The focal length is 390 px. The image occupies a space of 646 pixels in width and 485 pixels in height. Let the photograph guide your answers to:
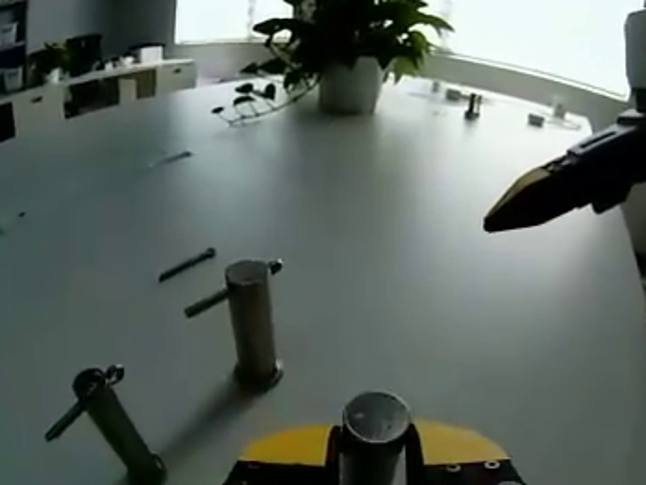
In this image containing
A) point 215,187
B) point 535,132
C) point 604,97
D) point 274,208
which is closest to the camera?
point 274,208

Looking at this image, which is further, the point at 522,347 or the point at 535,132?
the point at 535,132

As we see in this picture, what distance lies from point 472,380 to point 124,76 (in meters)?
3.796

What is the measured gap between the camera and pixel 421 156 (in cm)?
55.5

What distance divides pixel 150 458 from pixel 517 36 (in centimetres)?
251.6

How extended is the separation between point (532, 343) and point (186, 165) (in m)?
0.436

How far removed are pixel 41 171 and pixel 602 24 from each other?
8.267 ft

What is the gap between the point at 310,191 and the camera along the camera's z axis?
0.413m

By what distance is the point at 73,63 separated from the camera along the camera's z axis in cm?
268.4

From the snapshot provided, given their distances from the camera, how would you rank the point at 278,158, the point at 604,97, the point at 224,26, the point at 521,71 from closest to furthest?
the point at 278,158 → the point at 604,97 → the point at 521,71 → the point at 224,26

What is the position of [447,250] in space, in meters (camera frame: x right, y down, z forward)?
(0.103, 0.007, 0.316)

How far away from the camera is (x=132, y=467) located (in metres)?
0.125

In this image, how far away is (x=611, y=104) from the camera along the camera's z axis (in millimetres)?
1659

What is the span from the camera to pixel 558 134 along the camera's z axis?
915 mm

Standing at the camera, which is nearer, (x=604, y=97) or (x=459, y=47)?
(x=604, y=97)

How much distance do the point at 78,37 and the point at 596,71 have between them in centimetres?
407.3

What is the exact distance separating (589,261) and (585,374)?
0.539 ft

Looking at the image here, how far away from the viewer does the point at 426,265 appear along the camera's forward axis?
0.294 m

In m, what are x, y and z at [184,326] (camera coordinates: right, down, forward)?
(-0.085, 0.050, 0.225)

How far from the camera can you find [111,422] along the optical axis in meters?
0.112

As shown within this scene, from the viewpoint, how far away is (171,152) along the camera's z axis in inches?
20.81

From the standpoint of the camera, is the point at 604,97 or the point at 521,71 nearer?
the point at 604,97

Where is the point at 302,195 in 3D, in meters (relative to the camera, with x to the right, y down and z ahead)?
(-0.021, -0.049, 0.404)
